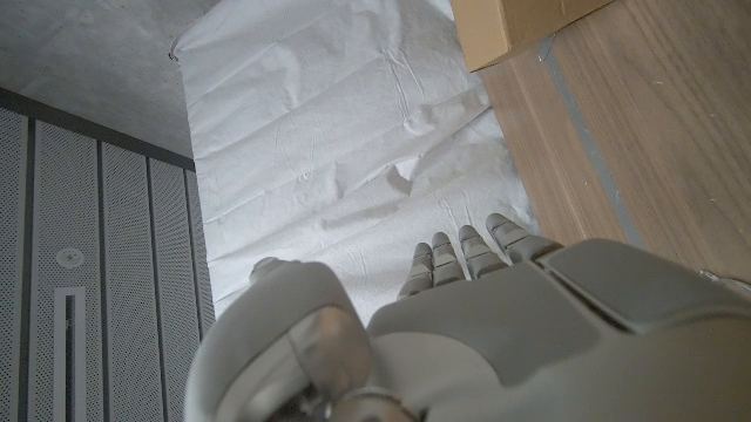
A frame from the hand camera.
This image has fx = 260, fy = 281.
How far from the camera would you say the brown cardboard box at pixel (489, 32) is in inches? 8.8 inches.
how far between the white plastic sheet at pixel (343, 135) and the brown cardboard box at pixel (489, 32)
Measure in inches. 20.1 inches.
